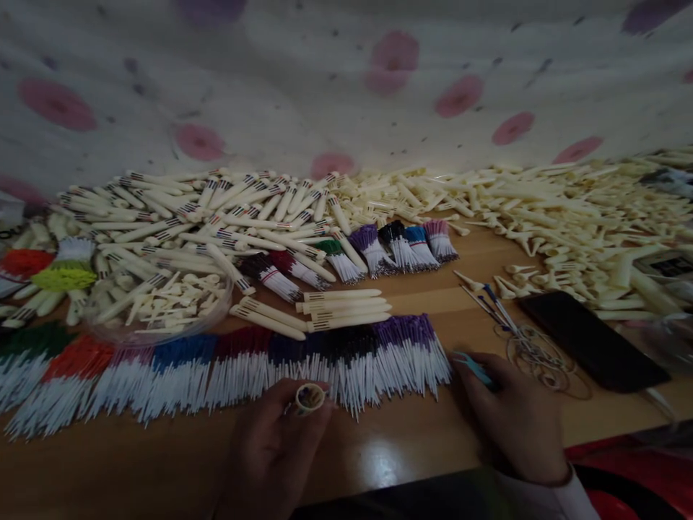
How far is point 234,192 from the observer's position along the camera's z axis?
0.389m

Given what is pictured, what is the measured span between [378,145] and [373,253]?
0.308 metres

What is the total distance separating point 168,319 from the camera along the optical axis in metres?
0.272

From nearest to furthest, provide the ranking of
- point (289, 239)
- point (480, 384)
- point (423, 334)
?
point (480, 384), point (423, 334), point (289, 239)

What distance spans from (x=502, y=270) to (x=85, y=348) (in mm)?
642

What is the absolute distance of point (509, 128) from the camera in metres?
0.520

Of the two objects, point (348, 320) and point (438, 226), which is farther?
point (438, 226)

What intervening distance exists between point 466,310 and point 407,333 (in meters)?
0.111

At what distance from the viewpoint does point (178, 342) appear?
275 mm

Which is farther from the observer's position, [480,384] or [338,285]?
[338,285]

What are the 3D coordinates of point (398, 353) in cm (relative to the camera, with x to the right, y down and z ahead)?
(6.4, 15.9, 30.1)

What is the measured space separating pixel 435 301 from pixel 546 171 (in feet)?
1.956

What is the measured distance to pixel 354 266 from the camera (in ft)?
1.189

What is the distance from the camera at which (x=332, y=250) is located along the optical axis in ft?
1.240

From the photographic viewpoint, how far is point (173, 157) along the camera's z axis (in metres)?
0.369

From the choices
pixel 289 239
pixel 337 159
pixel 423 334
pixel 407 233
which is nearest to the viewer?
pixel 423 334

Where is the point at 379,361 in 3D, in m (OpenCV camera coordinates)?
(0.039, 0.169, 0.292)

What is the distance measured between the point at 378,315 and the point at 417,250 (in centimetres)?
16.3

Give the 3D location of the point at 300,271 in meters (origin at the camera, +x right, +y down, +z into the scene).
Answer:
(-0.074, 0.024, 0.352)

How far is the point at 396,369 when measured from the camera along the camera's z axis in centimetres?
28.8

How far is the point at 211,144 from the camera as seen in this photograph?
370 millimetres

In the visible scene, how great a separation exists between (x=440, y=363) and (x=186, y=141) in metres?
0.582

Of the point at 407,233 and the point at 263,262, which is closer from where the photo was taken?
the point at 263,262
